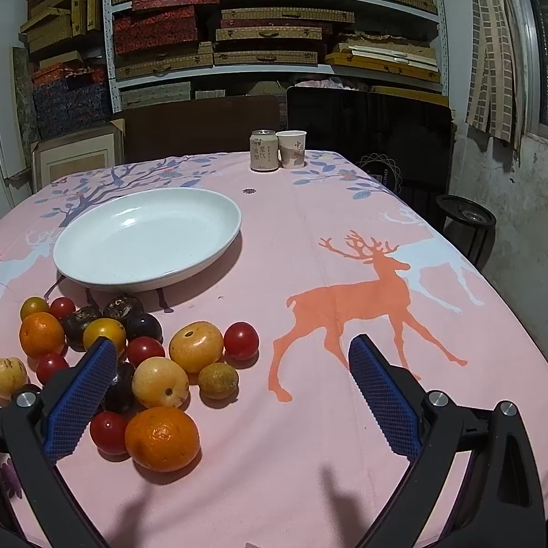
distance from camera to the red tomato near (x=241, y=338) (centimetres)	22
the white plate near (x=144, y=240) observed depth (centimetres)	39
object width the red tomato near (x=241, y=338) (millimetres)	27
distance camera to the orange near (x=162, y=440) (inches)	5
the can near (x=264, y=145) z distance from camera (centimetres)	61
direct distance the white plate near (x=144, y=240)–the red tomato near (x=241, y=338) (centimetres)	23
